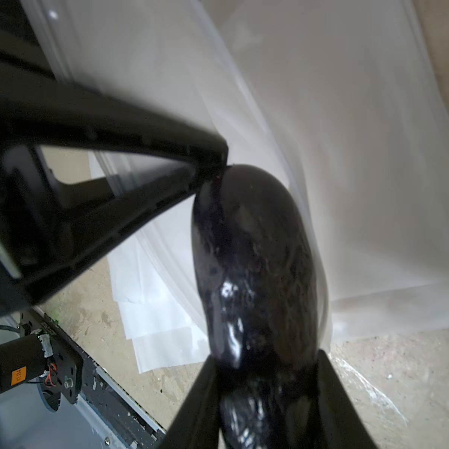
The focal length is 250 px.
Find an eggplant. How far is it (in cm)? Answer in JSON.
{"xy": [252, 253], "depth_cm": 7.6}
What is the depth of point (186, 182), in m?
0.097
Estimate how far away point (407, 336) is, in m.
0.157
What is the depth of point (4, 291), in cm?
7.0
